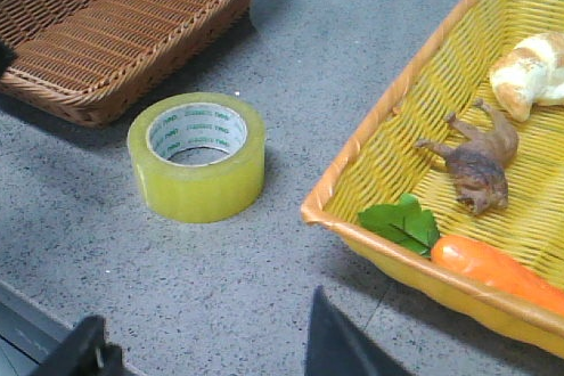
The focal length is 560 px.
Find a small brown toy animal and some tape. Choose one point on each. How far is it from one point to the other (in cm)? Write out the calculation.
Small brown toy animal: pixel (474, 163), depth ≈ 41.2 cm
Tape: pixel (191, 194), depth ≈ 42.4 cm
Difference in the image plane ≈ 20.7 cm
Depth difference = 42.4 − 41.2 = 1.2 cm
Straight-line distance = √(difference in the image plane² + depth difference²) = √(20.7² + 1.2²) = 20.7 cm
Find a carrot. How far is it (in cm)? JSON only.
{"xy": [467, 256], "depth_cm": 34.8}
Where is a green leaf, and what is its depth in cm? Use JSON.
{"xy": [403, 222], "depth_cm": 36.1}
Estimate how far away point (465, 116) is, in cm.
49.6
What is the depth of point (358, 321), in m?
0.373
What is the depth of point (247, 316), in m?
0.382
